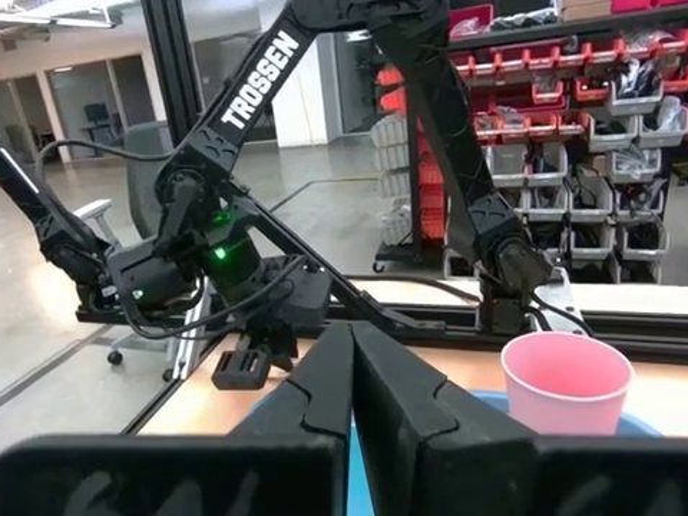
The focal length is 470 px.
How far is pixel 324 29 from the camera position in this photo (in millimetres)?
404

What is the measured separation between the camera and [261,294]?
0.462 metres

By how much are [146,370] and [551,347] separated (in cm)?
200.2

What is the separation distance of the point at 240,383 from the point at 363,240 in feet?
8.673

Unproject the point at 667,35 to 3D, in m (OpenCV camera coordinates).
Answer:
(1.153, -0.801, 1.769)

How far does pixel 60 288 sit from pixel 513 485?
11.707 ft

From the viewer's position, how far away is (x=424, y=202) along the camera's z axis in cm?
261.2

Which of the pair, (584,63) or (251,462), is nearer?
(251,462)

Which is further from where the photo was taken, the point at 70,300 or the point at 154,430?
the point at 70,300

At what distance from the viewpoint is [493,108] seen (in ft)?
6.914

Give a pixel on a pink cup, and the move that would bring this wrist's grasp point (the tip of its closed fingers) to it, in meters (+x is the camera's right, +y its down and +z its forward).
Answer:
(565, 381), offset (0.166, 0.075, 0.256)

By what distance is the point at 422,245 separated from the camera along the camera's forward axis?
268.7 centimetres

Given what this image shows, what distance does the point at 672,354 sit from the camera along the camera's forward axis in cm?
49.4

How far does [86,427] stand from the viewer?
1667mm

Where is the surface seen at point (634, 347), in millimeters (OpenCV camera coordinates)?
(296, 92, 502)

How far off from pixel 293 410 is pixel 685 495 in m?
0.042

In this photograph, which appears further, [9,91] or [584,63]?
[9,91]

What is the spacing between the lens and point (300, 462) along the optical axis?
0.034 metres
